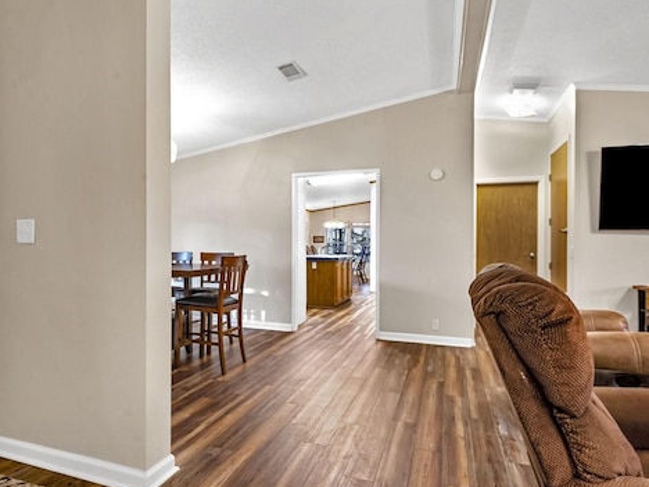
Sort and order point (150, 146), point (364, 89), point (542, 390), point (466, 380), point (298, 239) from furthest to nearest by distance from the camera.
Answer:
point (298, 239) → point (364, 89) → point (466, 380) → point (150, 146) → point (542, 390)

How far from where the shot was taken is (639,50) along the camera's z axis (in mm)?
3521

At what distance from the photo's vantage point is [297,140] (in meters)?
5.30

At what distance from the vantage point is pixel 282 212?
17.4ft

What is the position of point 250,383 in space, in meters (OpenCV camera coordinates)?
(-0.59, 1.11, 3.33)

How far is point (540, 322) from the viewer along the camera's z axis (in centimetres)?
105

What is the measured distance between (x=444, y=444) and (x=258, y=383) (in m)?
1.51

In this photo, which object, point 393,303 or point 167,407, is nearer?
point 167,407

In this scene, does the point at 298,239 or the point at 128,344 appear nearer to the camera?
the point at 128,344

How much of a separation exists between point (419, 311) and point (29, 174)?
3930 mm

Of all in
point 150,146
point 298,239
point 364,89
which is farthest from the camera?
point 298,239

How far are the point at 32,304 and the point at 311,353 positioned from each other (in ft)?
8.99

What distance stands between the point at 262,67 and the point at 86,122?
212 cm

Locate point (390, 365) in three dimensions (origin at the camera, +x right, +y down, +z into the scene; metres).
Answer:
(0.59, 1.11, 3.92)

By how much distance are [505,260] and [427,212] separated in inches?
69.1

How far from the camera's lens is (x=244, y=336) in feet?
16.4

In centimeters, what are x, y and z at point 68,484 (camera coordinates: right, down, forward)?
(-116, 109, 185)

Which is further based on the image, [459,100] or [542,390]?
[459,100]

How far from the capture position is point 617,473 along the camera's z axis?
3.47 ft

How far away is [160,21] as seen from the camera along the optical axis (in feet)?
6.29

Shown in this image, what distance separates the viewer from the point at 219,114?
465 centimetres

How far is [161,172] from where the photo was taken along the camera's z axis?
1.92m

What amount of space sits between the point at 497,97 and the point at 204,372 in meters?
4.26
